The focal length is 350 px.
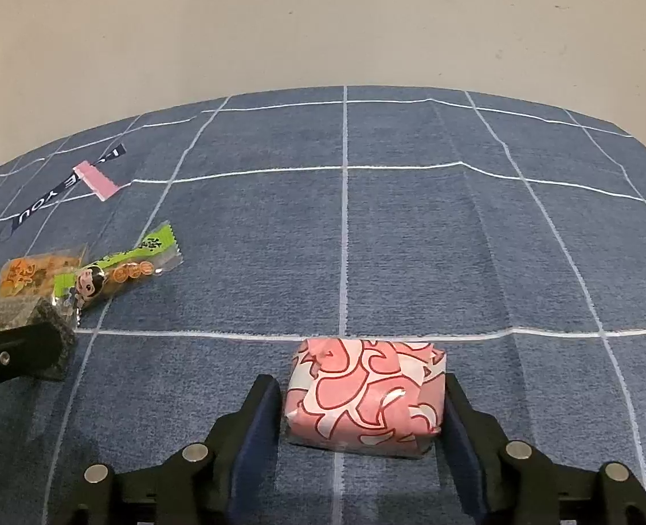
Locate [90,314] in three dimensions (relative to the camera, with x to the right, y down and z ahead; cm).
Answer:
(-12.7, 2.5, 16.0)

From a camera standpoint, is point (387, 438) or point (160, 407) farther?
point (160, 407)

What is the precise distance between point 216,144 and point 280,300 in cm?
17.3

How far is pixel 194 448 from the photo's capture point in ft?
0.245

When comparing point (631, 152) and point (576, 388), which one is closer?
point (576, 388)

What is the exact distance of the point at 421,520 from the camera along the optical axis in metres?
0.088

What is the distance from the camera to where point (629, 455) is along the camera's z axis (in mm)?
84

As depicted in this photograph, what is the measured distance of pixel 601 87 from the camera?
0.917 feet

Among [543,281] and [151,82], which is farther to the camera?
[151,82]

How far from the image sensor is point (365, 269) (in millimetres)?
164

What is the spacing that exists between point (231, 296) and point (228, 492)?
0.341 feet

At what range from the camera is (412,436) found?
93 mm

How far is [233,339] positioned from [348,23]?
1.041 feet

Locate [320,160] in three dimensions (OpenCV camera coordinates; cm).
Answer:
(-0.3, -6.9, 23.5)

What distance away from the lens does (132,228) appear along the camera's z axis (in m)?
0.205

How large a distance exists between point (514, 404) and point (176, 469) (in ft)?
0.380

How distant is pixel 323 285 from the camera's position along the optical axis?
159mm

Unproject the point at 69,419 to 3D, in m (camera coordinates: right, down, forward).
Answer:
(-0.118, 0.067, 0.119)

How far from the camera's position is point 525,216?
7.23 inches

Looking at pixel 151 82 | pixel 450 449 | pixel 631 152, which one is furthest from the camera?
pixel 151 82

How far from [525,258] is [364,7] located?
0.938 ft

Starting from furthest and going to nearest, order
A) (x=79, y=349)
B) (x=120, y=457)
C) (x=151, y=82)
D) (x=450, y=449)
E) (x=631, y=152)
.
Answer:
(x=151, y=82)
(x=631, y=152)
(x=79, y=349)
(x=120, y=457)
(x=450, y=449)

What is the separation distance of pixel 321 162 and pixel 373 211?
0.208 feet
